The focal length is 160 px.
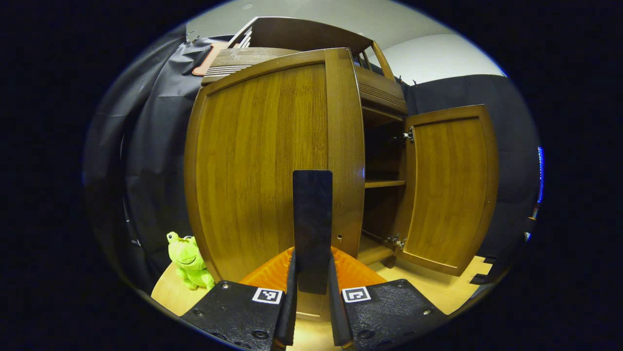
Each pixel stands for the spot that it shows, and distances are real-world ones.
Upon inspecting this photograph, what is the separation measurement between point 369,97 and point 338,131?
273mm

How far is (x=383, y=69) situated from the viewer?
16.38 inches

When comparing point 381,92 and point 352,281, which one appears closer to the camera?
point 352,281

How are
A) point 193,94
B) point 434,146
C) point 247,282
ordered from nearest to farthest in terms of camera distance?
1. point 247,282
2. point 434,146
3. point 193,94

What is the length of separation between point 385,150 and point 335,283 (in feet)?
1.694

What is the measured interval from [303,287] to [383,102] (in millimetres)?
458

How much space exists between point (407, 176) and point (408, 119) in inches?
7.72

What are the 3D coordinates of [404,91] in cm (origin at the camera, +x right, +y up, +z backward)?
(77.1, 80.3, -91.8)

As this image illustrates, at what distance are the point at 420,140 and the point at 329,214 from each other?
0.410m

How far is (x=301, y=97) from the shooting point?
15.7 cm

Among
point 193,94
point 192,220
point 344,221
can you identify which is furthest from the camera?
point 193,94

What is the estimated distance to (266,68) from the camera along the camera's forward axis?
6.12 inches

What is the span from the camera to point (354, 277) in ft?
0.267

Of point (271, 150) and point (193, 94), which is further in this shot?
point (193, 94)

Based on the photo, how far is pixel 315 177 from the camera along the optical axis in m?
0.104

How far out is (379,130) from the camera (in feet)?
1.660

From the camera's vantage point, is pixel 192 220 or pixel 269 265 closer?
pixel 269 265

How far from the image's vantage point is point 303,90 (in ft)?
0.512

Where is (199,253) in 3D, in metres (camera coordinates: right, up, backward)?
(-0.295, -0.227, -0.285)

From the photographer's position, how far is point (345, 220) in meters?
0.145

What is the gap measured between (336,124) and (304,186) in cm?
8.9

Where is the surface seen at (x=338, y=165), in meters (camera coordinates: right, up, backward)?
(0.027, 0.014, -0.149)

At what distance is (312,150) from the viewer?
0.157 m
